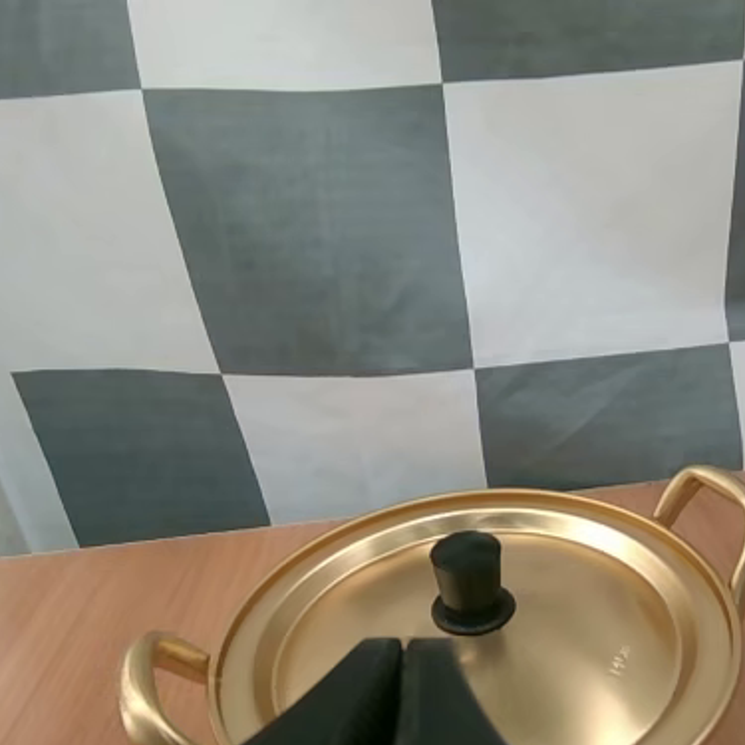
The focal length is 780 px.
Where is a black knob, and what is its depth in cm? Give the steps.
Location: (471, 583)
Opposite edges: (471, 531), (474, 634)
Size in pixels = √((474 − 471)² + (634 − 531)²) = 103 px
Physical size ≈ 3.2 cm
Depth = focal length × physical size / size in pixels = 780 × 3.2 / 103 = 24.2 cm
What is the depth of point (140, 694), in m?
0.208
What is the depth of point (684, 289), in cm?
45.5
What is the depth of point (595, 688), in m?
0.223
